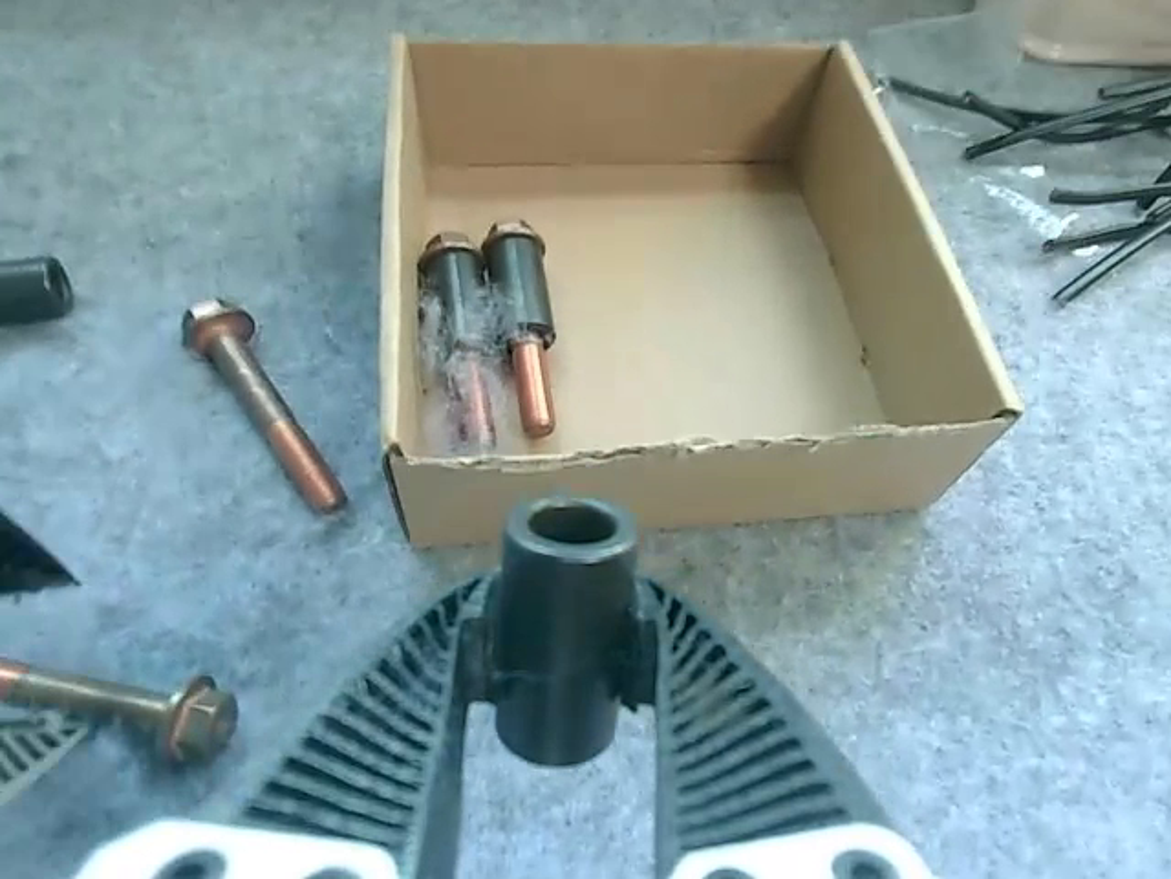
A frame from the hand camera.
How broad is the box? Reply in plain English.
Measured across, the box comes to 15.4 centimeters.
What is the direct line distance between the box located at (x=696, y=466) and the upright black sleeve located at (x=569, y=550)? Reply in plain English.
The estimated distance from the upright black sleeve to the box is 9.3 centimeters.
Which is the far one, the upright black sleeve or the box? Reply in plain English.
Of the upright black sleeve and the box, the one sitting further away is the box.
